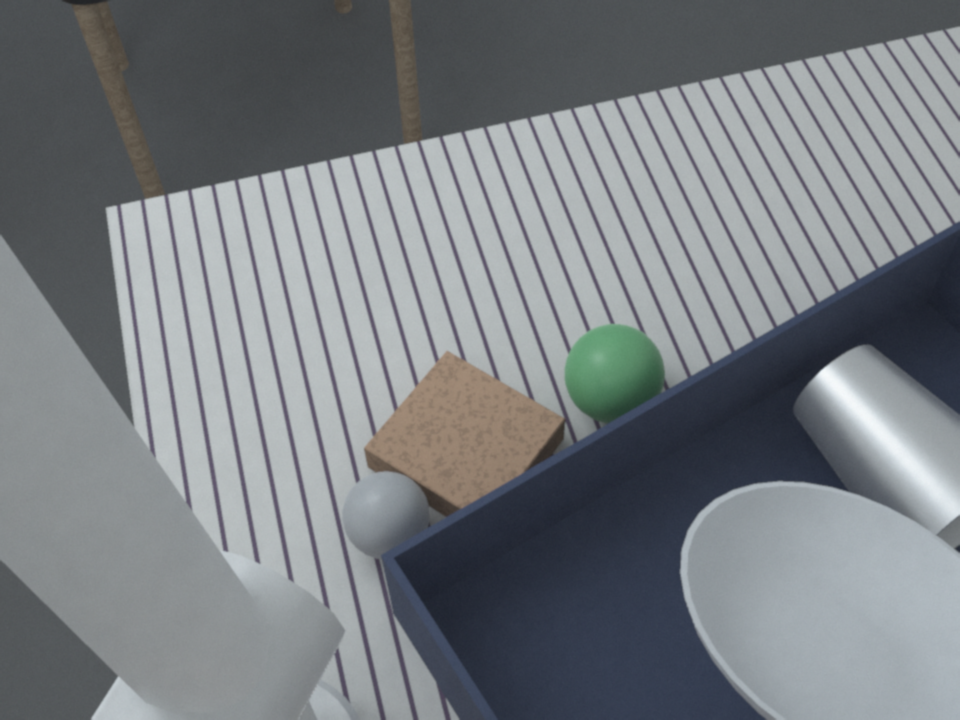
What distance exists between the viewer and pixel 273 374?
2.361 feet

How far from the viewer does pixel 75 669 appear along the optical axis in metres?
1.401

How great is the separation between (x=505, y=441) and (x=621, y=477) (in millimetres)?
67

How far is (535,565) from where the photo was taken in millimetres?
645

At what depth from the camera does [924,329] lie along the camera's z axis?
0.725m

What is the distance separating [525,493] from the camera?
0.604 m

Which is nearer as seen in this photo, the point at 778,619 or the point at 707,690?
the point at 778,619

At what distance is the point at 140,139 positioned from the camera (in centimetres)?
158.3

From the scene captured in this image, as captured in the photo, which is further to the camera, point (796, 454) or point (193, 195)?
point (193, 195)

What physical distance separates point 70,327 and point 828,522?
4.314ft

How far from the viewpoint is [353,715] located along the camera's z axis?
22.55 inches

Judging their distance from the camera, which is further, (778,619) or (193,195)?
(193,195)

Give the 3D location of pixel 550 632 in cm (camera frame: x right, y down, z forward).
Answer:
(3.7, 14.2, 62.5)

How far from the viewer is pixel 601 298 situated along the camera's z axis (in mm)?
746

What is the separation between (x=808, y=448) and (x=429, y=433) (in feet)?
0.706

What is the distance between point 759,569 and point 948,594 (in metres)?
0.090

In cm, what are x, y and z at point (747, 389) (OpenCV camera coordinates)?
(15.0, 1.7, 67.3)

